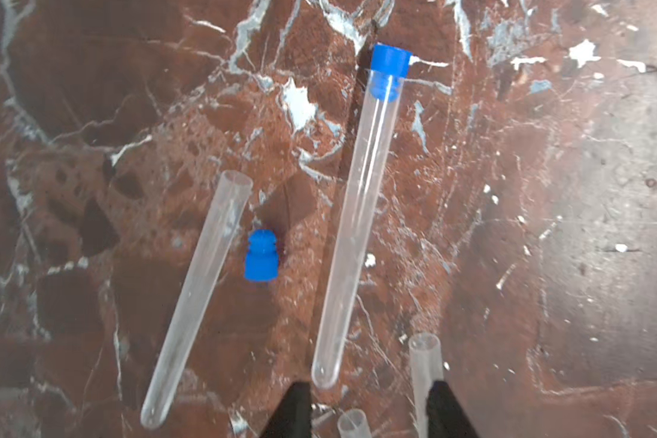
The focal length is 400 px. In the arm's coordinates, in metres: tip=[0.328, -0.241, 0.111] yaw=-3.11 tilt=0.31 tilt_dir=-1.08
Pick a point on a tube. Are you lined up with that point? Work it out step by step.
Tube: pixel (233, 191)
Where the gripper would land: (400, 242)
Offset right in the picture: about -0.078 m
Offset up in the picture: about 0.023 m
Picture right, in the arm's axes = (cos(yaw), sin(yaw)) = (cos(-3.11), sin(-3.11)) = (-1.000, -0.032)
Picture up, in the arm's axes = (-sin(yaw), cos(yaw)) = (0.032, -1.000)
Move = offset right * picture right + offset up * picture up = -0.078 * (-1.000, -0.032) + 0.023 * (0.032, -1.000) = (0.079, -0.021) m
New position = tip + move = (0.328, -0.241) + (0.079, -0.021) = (0.407, -0.262) m
Distance to move = sqrt(0.079^2 + (-0.021)^2) = 0.082 m
Lined up (within 0.02 m)? 0.082 >= 0.02, so no
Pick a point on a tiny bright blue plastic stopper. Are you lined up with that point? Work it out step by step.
Tiny bright blue plastic stopper: pixel (261, 266)
Where the gripper would land: (400, 242)
Offset right in the picture: about -0.064 m
Offset up in the picture: about -0.009 m
Picture right, in the arm's axes = (cos(yaw), sin(yaw)) = (cos(-3.11), sin(-3.11)) = (-1.000, -0.032)
Picture up, in the arm's axes = (-sin(yaw), cos(yaw)) = (0.032, -1.000)
Move = offset right * picture right + offset up * picture up = -0.064 * (-1.000, -0.032) + (-0.009) * (0.032, -1.000) = (0.064, 0.011) m
New position = tip + move = (0.328, -0.241) + (0.064, 0.011) = (0.392, -0.230) m
Distance to move = sqrt(0.064^2 + 0.011^2) = 0.065 m
Lined up (within 0.02 m)? 0.065 >= 0.02, so no
